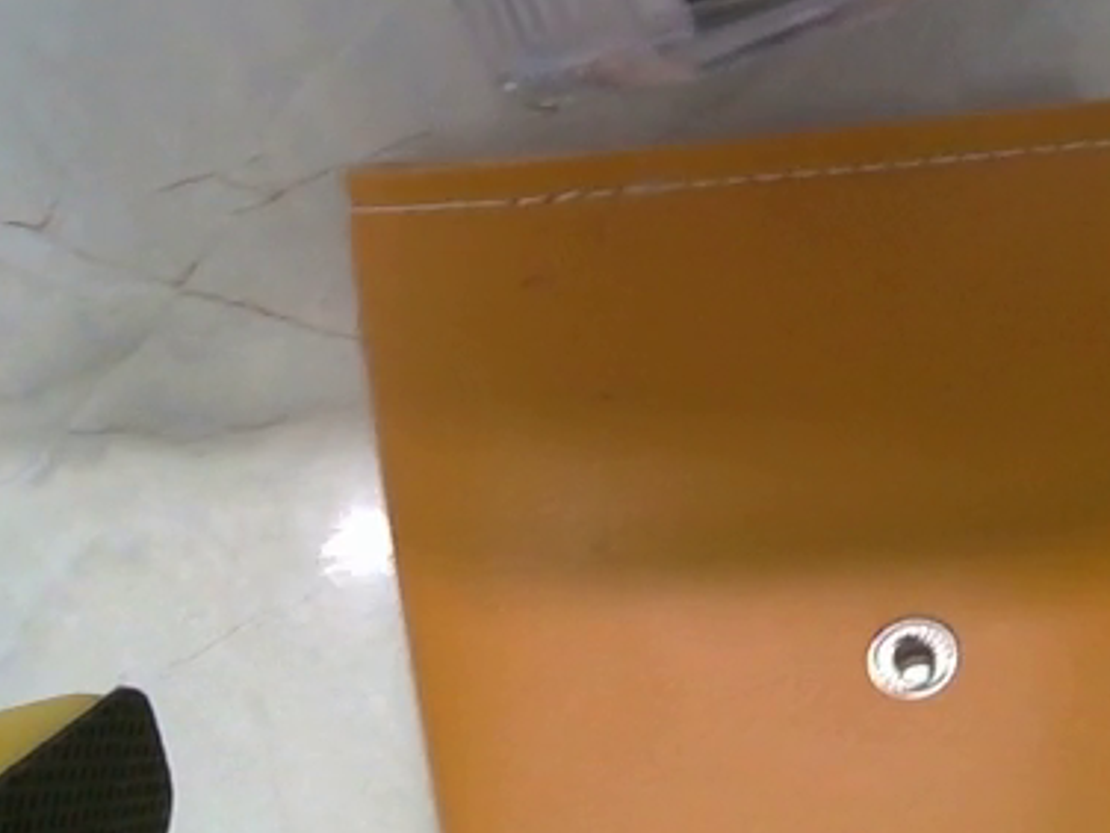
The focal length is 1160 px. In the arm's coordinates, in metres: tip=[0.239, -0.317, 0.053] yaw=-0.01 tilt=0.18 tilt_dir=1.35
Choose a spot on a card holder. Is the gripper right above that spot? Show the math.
Card holder: at (777, 432)
Spot straight below the gripper: (664, 617)
Gap right in the image ≈ 0.010 m
Gap up in the image ≈ 0.019 m
Image right, in the arm's axes = (cos(yaw), sin(yaw)) = (cos(-0.01), sin(-0.01)) = (1.000, -0.010)
Image up, in the arm's axes = (-sin(yaw), cos(yaw)) = (0.010, 1.000)
Move = gap right × image right + gap up × image up = 0.010 × (1.000, -0.010) + 0.019 × (0.010, 1.000) = (0.010, 0.019) m
Target = tip + move = (0.239, -0.317) + (0.010, 0.019) = (0.249, -0.298) m
Distance to move = √(0.010² + 0.019²) = 0.021 m
Lined up (within 0.02 m)? 0.021 ≥ 0.02, so no
